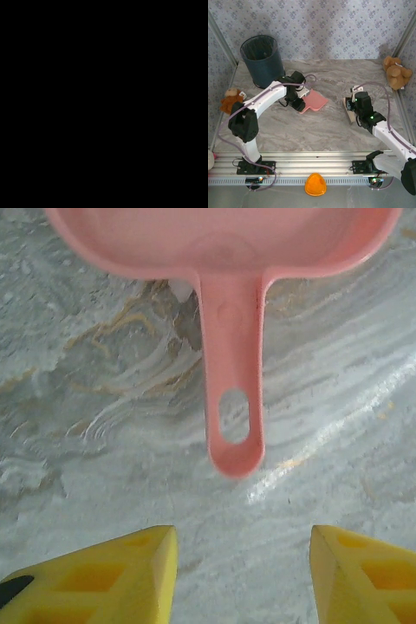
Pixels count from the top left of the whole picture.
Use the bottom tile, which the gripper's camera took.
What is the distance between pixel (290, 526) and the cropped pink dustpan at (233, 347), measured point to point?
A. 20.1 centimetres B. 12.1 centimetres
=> B
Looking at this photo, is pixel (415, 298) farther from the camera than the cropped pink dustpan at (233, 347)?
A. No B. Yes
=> B
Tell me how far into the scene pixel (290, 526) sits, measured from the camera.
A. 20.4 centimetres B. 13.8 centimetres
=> A
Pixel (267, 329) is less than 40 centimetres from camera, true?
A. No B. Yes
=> B
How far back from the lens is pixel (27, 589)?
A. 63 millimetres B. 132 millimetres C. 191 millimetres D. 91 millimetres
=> A
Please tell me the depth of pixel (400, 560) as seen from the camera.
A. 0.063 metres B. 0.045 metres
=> A
